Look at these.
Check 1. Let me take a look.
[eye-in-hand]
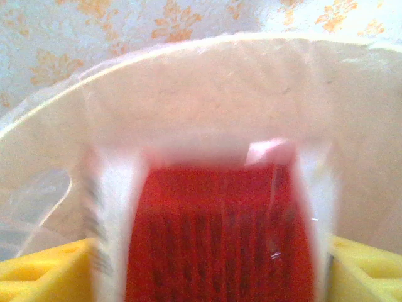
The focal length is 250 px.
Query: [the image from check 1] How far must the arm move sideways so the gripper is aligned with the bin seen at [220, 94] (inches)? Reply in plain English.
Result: 0.4 in right or so.
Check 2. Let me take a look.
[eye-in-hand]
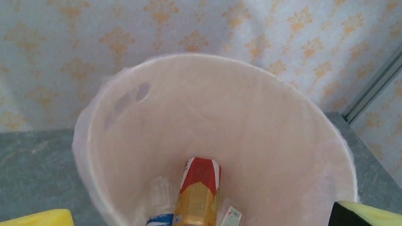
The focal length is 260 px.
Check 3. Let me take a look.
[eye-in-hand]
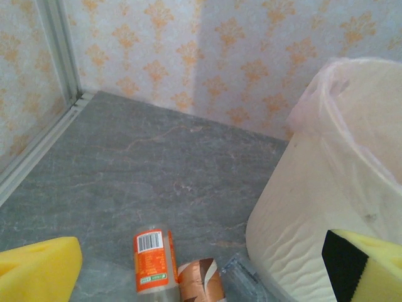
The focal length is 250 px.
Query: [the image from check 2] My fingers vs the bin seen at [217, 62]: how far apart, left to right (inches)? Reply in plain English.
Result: About 0.8 in right.
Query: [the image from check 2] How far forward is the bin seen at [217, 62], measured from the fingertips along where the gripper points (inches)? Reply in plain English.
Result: About 10.9 in.
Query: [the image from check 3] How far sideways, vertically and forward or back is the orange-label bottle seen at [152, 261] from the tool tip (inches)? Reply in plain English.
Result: Head 2.6 in left, 8.3 in down and 6.6 in forward.
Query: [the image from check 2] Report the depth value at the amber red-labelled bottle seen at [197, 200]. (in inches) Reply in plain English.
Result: That's 15.5 in.
